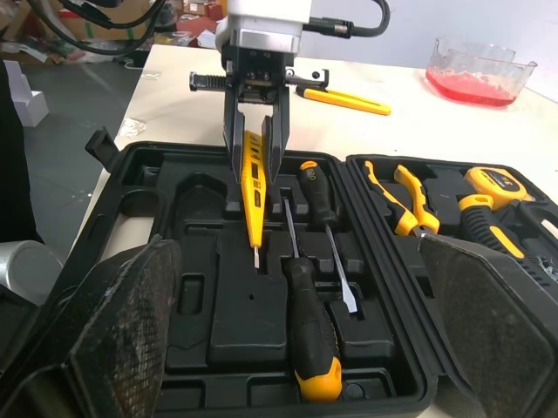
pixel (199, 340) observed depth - 0.183 metres.
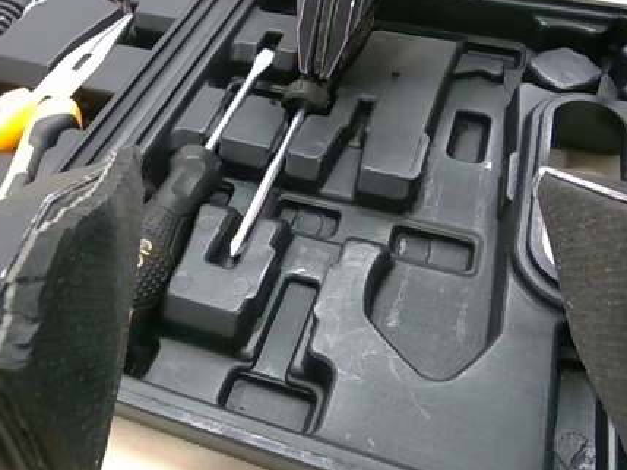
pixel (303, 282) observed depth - 0.193 metres.
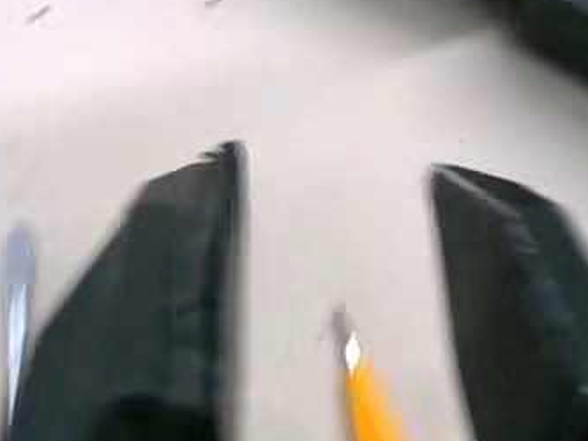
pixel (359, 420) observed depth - 0.176 metres.
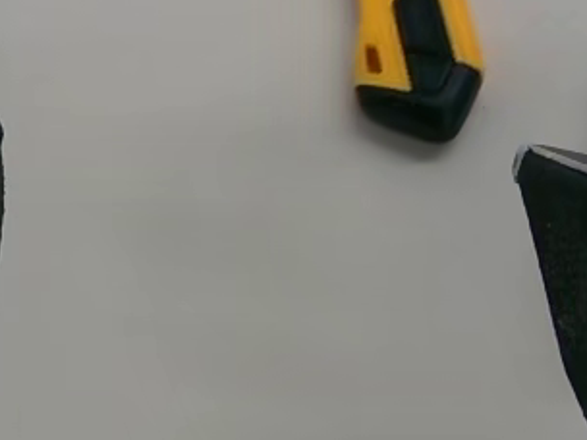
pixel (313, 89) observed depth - 0.260 metres.
